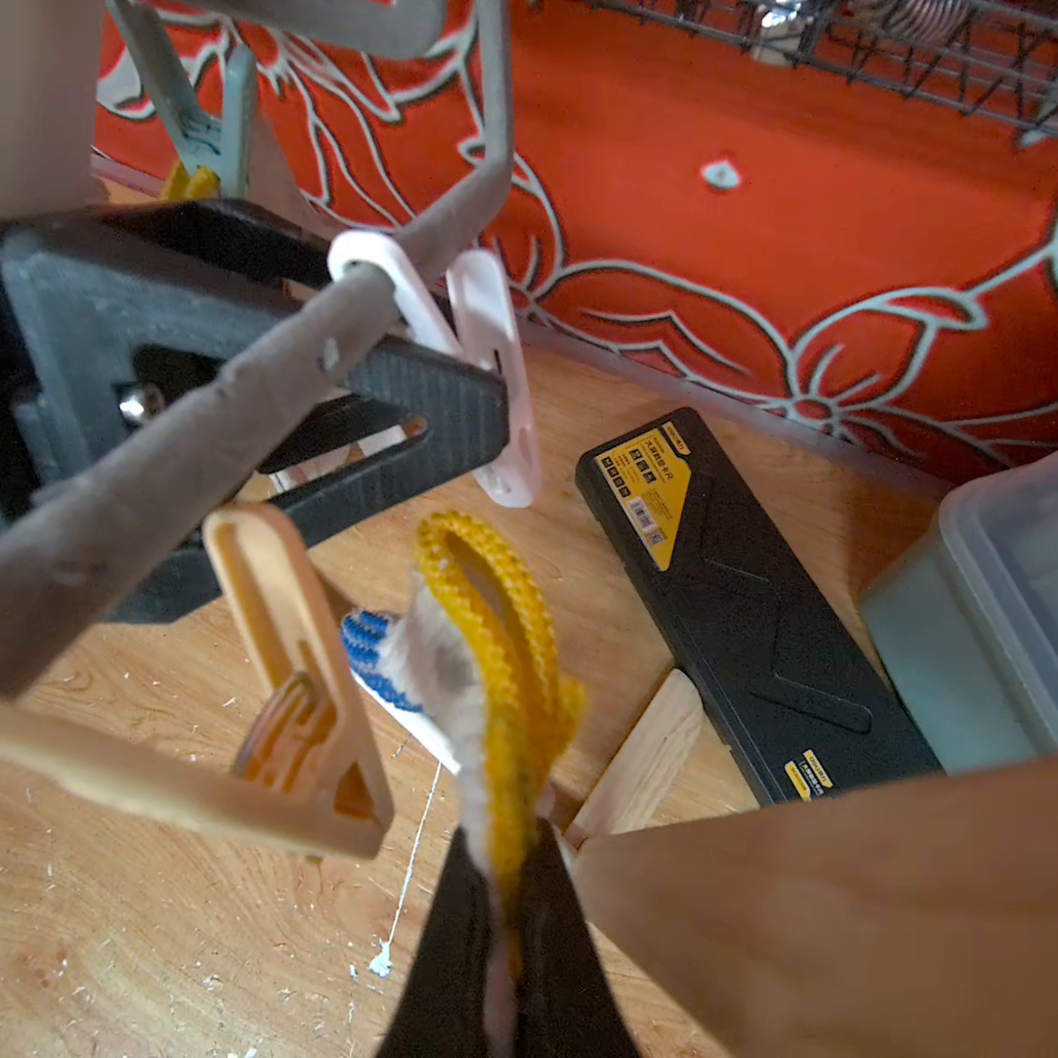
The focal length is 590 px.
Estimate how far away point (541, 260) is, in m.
0.42
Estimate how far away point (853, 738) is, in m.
0.31
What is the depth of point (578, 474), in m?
0.38
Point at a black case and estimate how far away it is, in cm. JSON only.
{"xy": [812, 721], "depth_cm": 31.3}
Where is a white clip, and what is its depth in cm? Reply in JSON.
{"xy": [477, 280], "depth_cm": 14.0}
